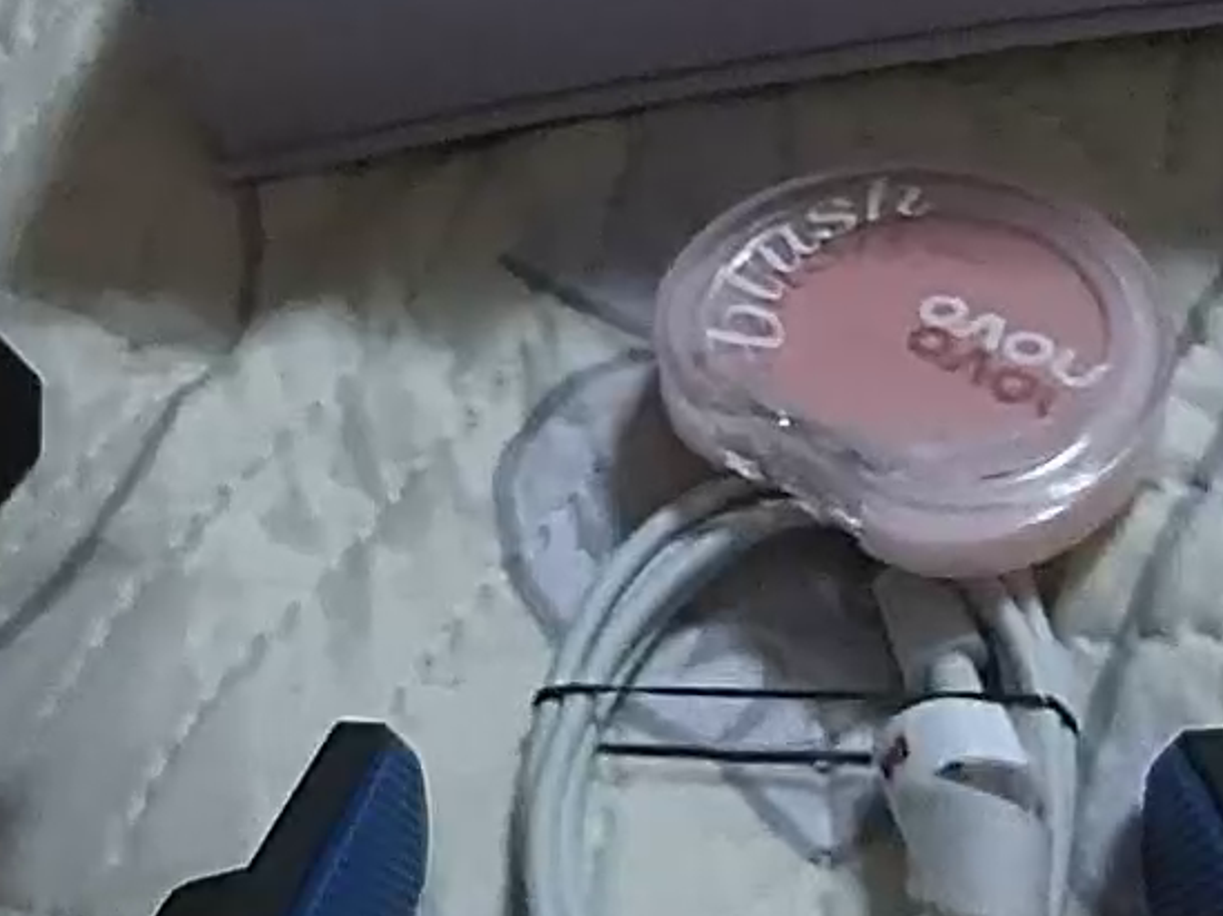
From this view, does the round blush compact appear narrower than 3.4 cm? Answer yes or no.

no

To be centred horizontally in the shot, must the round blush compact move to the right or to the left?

left

